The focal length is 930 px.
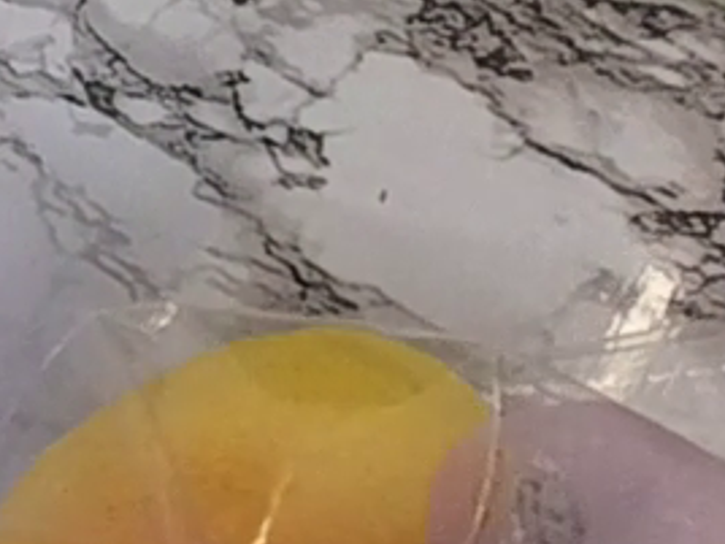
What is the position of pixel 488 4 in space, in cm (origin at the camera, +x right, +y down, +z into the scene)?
(2.4, -5.0, 16.9)

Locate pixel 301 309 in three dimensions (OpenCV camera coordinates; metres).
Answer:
(-0.010, 0.006, 0.155)

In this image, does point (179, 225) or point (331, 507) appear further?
point (179, 225)

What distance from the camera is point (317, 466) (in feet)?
0.358

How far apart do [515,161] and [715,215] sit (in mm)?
36

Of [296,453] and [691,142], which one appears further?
[691,142]

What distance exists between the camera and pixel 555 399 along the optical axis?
0.461 feet

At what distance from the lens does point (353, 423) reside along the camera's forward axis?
4.47 inches

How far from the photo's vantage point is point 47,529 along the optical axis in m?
0.102

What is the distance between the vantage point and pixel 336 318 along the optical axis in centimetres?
15.3

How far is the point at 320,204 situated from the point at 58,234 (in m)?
0.048

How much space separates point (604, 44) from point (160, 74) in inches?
3.26

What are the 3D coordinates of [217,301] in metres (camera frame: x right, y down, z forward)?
(-0.024, 0.005, 0.156)

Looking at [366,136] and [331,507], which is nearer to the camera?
[331,507]

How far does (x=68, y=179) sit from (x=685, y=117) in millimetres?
113

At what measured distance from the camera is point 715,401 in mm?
145

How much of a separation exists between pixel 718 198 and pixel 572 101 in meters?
0.031

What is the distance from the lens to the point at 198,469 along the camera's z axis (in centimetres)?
10.7

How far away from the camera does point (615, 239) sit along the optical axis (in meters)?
0.154

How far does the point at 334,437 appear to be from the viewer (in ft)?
0.366

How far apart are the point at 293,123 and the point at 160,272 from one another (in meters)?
0.035
